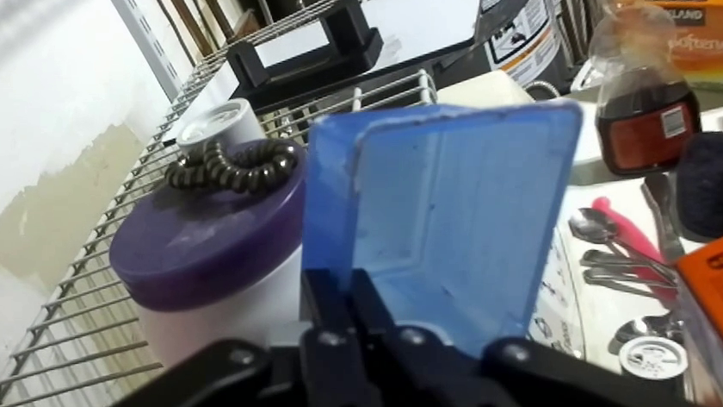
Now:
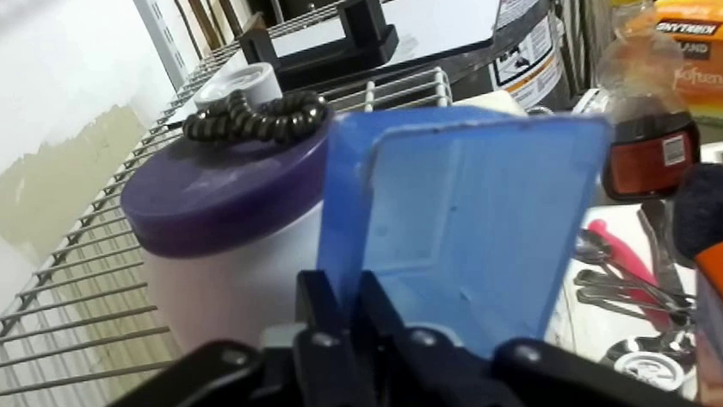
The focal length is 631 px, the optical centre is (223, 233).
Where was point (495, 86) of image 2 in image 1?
[492, 64]
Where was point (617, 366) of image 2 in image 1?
[622, 352]
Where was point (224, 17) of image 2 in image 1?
[214, 20]
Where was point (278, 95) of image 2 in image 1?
[255, 134]
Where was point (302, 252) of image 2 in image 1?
[284, 299]
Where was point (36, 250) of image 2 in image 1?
[44, 280]
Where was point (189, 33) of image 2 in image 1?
[180, 41]
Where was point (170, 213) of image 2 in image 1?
[155, 271]
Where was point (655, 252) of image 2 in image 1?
[660, 227]
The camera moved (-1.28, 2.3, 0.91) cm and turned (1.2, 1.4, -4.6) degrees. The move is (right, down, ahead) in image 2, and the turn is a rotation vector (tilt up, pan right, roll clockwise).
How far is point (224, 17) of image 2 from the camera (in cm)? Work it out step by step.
In image 1: (214, 20)
Lens distortion: small
Corrected for the turn = (214, 20) rotated by (-1.2, -1.4, 4.6) degrees = (215, 34)
Disparity in y = 34 - 17 = 17 px
Pixels from centre = 34 - 233 = -199 px
Depth = (focal length · move down - pixels from centre · move ahead) / disparity = (631 · 2.3 - (-199) · 0.91) / 17 = (1451.3 - (-181.09)) / 17 = 1632.39 / 17 = 96.0 cm
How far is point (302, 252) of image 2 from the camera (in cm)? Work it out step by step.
In image 1: (284, 299)
Lens distortion: small
Corrected for the turn = (284, 299) rotated by (-1.2, -1.4, 4.6) degrees = (263, 316)
Disparity in y = 316 - 252 = 64 px
Pixels from centre = 316 - 233 = 83 px
Depth = (focal length · move down - pixels from centre · move ahead) / disparity = (631 · 2.3 - 83 · 0.91) / 64 = (1451.3 - 75.53) / 64 = 1375.77 / 64 = 21.5 cm
